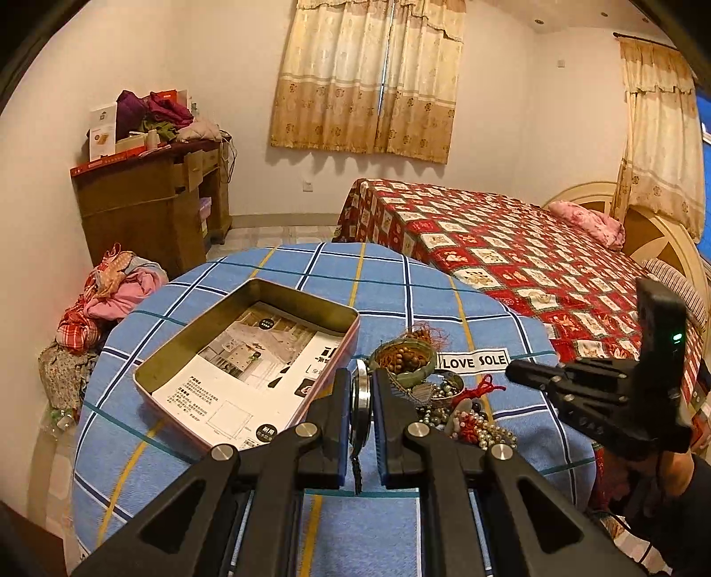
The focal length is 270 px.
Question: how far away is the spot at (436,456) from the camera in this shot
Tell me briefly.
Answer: Its depth is about 61 mm.

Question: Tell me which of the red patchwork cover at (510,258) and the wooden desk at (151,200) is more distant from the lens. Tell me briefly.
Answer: The wooden desk is the more distant one.

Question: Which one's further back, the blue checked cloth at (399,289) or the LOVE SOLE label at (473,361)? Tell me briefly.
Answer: The blue checked cloth, it's more distant.

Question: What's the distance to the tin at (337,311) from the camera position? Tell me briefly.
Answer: Roughly 301 mm.

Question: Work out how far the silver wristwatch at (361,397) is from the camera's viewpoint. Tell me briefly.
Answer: I'd say 99 mm.

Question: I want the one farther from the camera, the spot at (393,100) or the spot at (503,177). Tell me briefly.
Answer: It would be the spot at (503,177).

